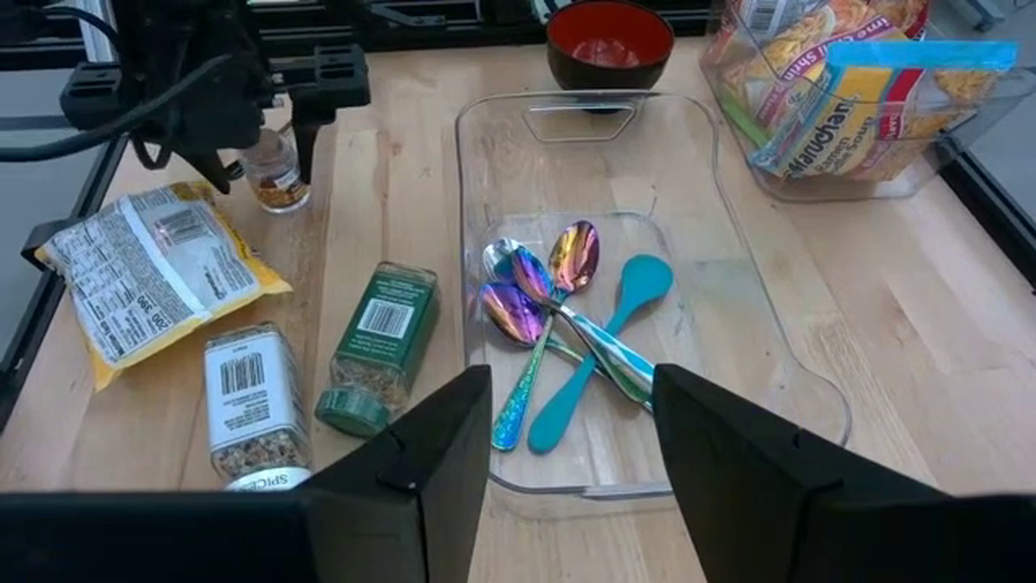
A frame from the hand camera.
If the green-lidded jar tows the blue top strip behind it, which way is the pair heading in the image, left or right?
[A] left
[B] right
Answer: [A]
If something is placed just left of the blue top strip in the picture, is it on the side of the blue top strip that faces the green-lidded jar?
[A] yes
[B] no
Answer: [A]
